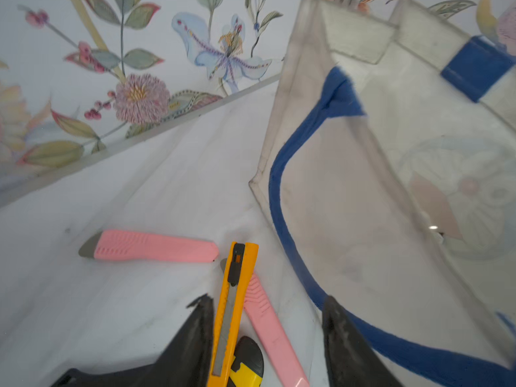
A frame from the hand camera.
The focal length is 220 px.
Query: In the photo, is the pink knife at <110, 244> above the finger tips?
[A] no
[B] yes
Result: [B]
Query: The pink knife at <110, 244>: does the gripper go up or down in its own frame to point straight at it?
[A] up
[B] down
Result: [B]
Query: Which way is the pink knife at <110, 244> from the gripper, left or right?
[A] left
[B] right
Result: [A]
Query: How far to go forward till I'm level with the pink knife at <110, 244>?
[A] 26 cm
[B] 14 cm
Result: [B]
